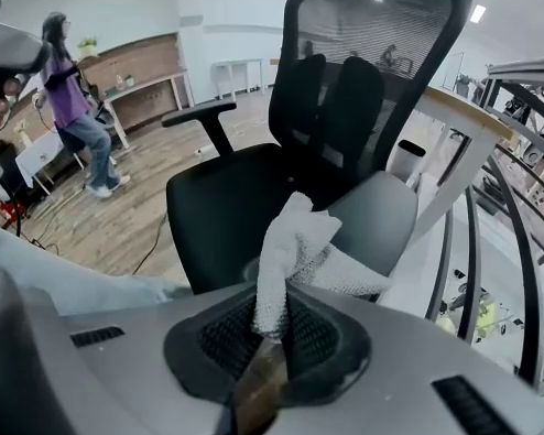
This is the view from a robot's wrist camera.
**By what amount is the point at (207, 71) deeper than the point at (400, 121), in inches?**
78.4

**How far into the scene is the point at (362, 202), counting from the camera, in inches?**
6.7

**between the point at (177, 97) and the point at (335, 109) which is further from camera**
point at (177, 97)

**Where along the depth axis is the point at (408, 236), counting from the camera, in inches?**
5.7

**what is distance of the point at (252, 147) to the camera
I need it in inches.**
23.5

**Tell me the distance between the point at (252, 147) and the point at (362, 202). I need it in inches.**
20.7

**Length of the straight line joining the point at (408, 236) and the point at (335, 109), in inches?**
13.7

